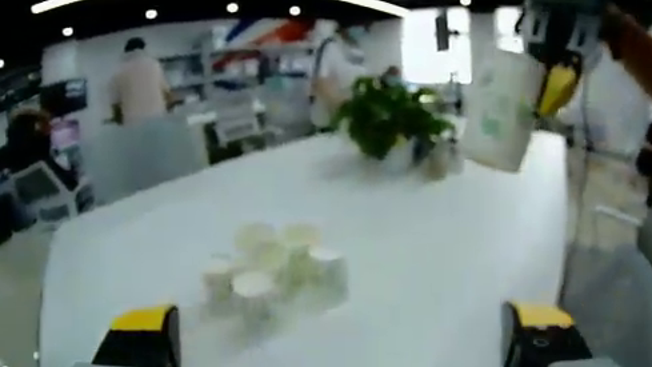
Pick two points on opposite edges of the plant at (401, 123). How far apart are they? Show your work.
Physical span ≈ 33.0 cm
Endpoints: (338, 109), (442, 133)
Span in pixels = √((442 − 338)² + (133 − 109)²) = 107 px
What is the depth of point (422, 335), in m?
0.34
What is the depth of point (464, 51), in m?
4.68
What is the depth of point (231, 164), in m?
1.12
